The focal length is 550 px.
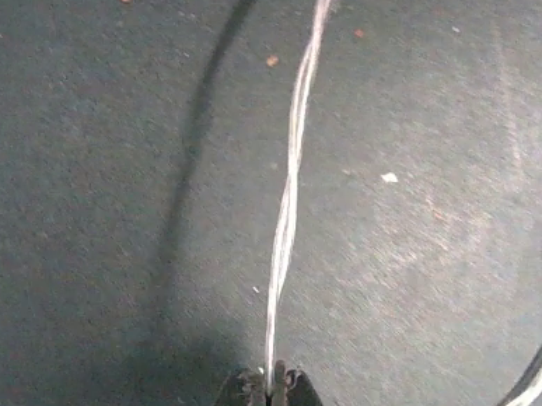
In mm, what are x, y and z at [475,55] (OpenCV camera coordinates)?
(43, -31, 115)

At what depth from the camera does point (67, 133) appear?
100mm

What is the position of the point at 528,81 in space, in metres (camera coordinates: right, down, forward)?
(0.055, -0.026, 0.117)

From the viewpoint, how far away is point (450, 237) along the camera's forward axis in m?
0.115

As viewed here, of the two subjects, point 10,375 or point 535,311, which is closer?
point 10,375

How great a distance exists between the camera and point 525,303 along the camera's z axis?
11.9 cm

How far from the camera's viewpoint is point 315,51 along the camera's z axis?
108mm

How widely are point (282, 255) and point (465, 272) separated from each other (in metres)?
0.040

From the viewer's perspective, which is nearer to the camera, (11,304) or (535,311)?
(11,304)

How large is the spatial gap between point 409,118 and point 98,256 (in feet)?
0.219

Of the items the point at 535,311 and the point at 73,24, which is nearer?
the point at 73,24

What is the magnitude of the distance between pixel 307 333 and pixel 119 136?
0.173 feet

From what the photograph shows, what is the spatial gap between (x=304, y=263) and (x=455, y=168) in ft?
0.123

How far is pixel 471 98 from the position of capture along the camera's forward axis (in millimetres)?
115

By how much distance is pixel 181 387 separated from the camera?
10.5 cm

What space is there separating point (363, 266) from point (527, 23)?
0.063 m

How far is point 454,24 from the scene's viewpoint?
114 millimetres

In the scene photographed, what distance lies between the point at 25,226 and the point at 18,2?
0.040 m

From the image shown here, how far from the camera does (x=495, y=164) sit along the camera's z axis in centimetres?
11.6

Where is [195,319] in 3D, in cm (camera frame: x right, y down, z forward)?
(-1.5, 2.2, 10.5)

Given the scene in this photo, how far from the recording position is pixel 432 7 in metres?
0.112
